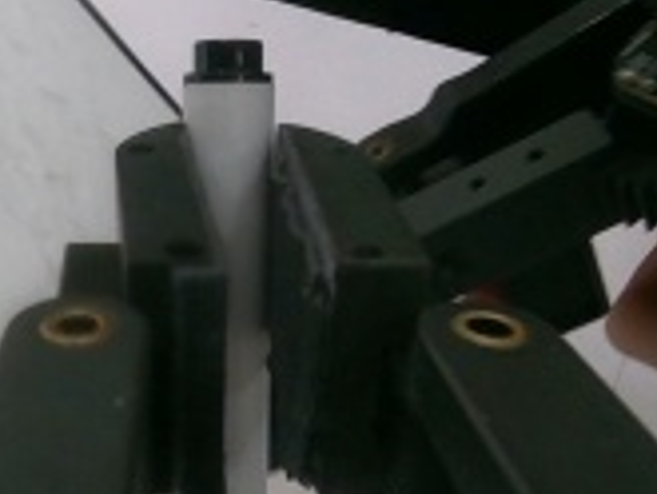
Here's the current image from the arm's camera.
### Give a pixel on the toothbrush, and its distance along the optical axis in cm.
I can't see the toothbrush here.

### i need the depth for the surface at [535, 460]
The distance from the camera to the surface at [535, 460] is 6.6 cm.

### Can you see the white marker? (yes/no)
yes

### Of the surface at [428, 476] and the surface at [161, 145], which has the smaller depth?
For the surface at [428, 476] versus the surface at [161, 145], closer to the camera is the surface at [428, 476].

